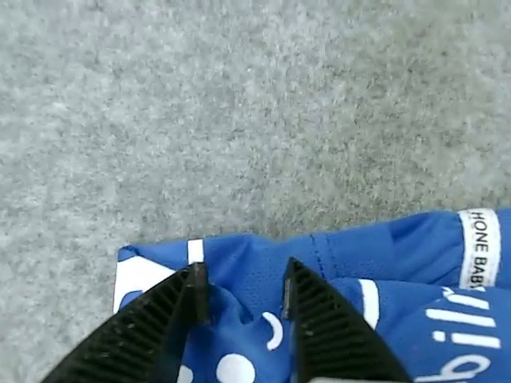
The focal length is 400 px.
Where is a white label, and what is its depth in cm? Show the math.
Position in the image: (482, 247)
Endpoints: (464, 248), (501, 248)
Apparent size = 501 - 464 = 37 px
True size ≈ 1.1 cm
Depth = focal length · true size / apparent size = 400 · 1.1 / 37 = 11.9 cm
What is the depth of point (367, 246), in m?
0.127
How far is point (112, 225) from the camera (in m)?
0.136
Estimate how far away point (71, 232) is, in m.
0.135
